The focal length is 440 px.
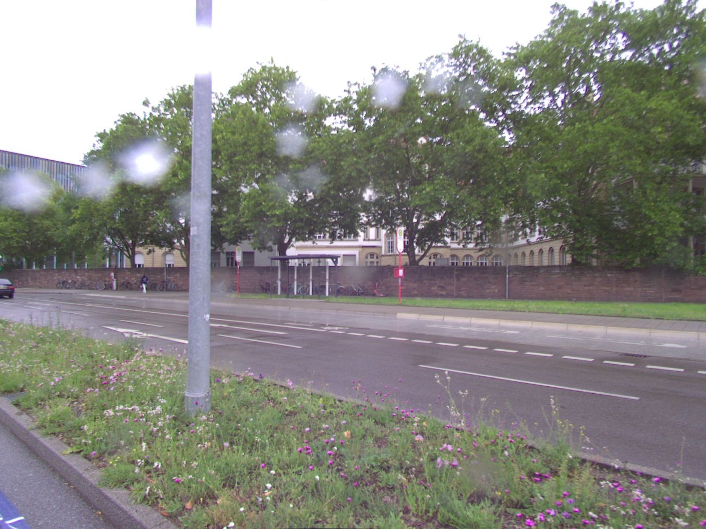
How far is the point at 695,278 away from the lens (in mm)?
29691

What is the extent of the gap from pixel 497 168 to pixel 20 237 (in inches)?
2241

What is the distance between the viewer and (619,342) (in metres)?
11.3

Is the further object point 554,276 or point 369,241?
point 369,241

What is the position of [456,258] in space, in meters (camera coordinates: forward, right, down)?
(68.87, 15.89, -0.79)

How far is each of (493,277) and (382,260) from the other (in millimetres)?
31978

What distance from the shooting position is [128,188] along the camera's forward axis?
103 ft

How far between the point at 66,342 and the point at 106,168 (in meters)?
30.7

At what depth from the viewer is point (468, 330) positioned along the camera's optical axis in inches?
543

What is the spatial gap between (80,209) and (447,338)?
3490 cm

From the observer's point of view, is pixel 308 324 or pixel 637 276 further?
pixel 637 276

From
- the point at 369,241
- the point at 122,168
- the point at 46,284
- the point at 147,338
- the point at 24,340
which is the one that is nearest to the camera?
the point at 24,340

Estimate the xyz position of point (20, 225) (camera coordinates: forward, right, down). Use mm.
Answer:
(53541, -42155, -4810)

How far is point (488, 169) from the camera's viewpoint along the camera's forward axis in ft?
84.3

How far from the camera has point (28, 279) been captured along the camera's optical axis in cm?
5310

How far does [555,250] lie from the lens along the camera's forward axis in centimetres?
5151

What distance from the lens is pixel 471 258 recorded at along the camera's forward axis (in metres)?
68.9

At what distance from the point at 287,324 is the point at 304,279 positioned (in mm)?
19499

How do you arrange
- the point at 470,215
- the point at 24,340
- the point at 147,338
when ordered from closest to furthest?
the point at 24,340, the point at 147,338, the point at 470,215

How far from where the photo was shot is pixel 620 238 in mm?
34928

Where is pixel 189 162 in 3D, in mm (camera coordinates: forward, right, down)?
(3976, -1504, -919)

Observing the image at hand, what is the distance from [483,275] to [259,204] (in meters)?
16.4

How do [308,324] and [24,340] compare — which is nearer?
[24,340]
